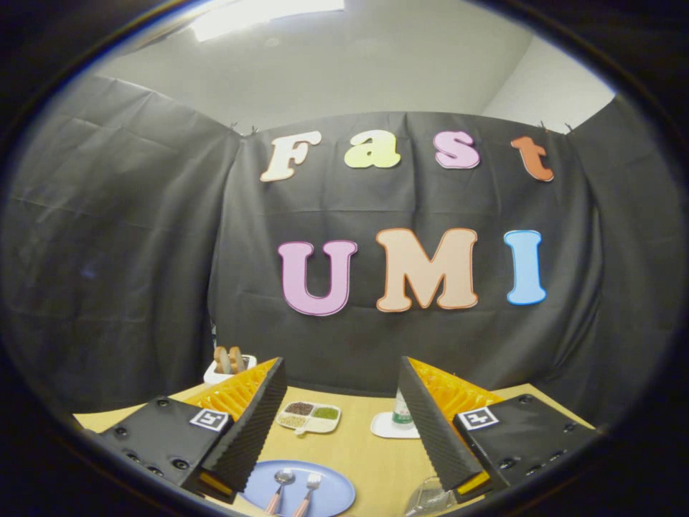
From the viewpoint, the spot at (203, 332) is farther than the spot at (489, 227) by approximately 13.8 cm.
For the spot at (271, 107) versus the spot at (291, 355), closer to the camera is the spot at (291, 355).
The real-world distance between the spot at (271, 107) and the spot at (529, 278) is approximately 255.6 cm.
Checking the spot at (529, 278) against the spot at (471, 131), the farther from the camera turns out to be the spot at (471, 131).
